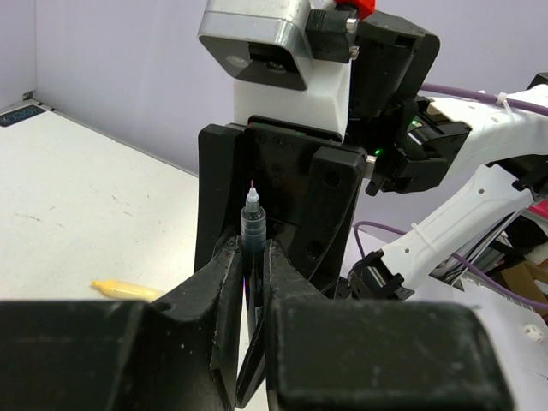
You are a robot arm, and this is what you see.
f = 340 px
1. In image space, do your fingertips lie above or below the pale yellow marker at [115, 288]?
above
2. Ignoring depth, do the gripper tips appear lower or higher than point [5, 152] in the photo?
lower
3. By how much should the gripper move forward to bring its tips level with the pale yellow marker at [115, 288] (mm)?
117 millimeters
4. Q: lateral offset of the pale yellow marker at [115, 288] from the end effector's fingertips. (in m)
left 0.200 meters
